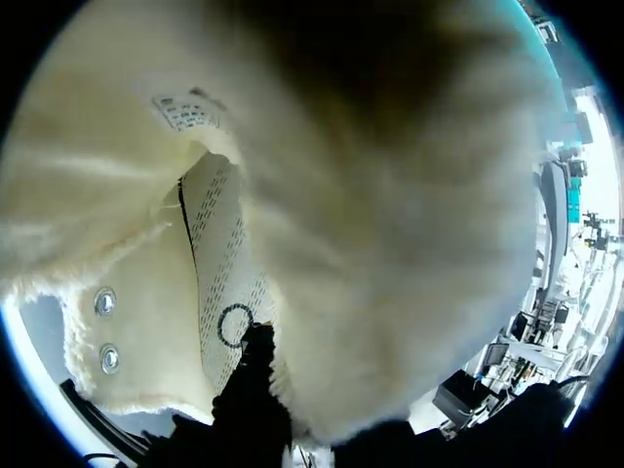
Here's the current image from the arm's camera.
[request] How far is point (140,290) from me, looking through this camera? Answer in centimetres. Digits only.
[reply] 10.2
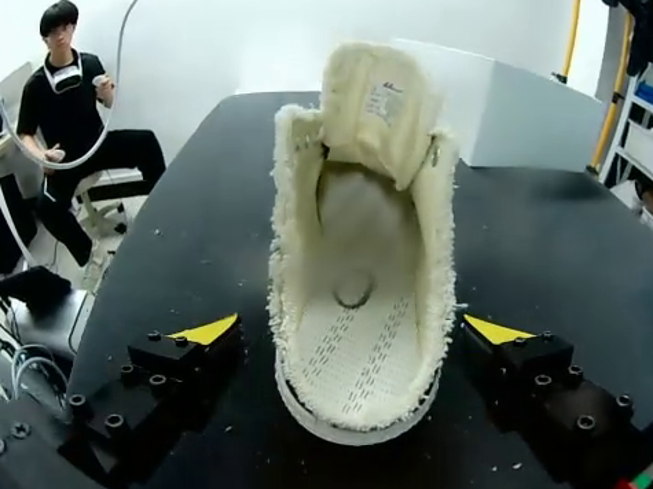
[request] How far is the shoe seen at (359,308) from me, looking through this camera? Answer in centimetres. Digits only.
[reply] 15.7
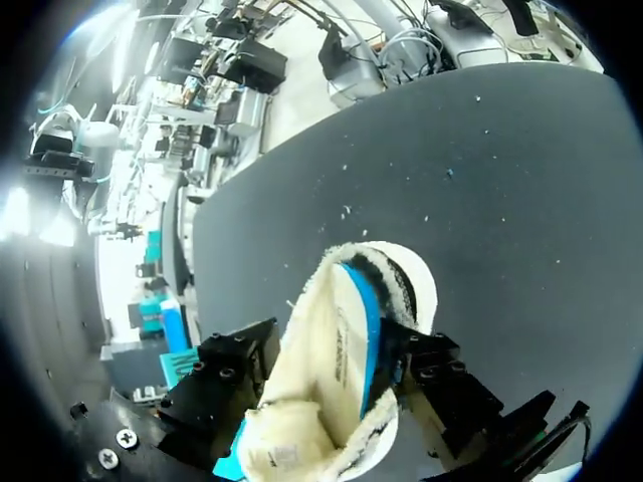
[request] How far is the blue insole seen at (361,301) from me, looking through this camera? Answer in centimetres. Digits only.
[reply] 10.4
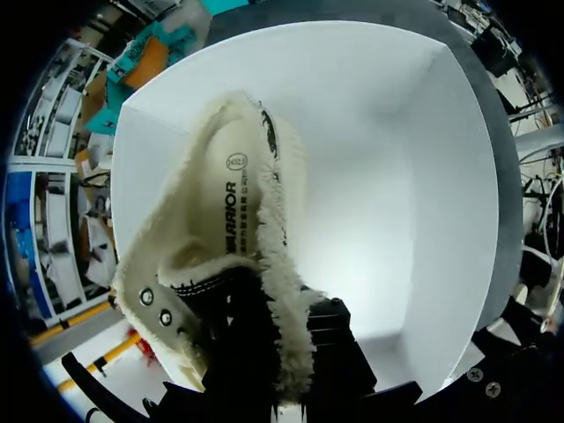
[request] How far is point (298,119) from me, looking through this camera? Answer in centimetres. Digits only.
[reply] 20.8
